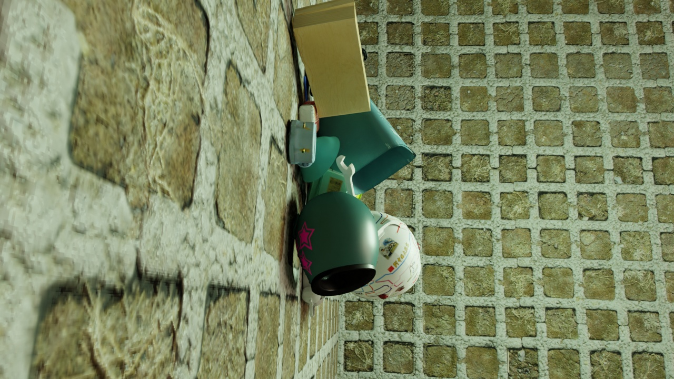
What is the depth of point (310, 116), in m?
1.116
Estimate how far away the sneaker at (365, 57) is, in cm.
125.2
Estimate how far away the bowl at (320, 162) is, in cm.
107.0
